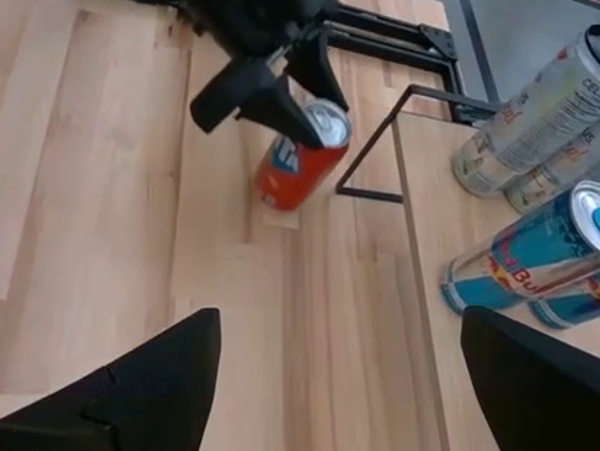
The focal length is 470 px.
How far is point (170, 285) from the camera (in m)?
0.460
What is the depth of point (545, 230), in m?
0.290
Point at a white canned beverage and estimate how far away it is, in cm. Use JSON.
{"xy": [594, 73], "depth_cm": 31.7}
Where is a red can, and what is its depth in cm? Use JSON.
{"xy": [295, 166], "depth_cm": 45.0}
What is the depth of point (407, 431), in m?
0.477
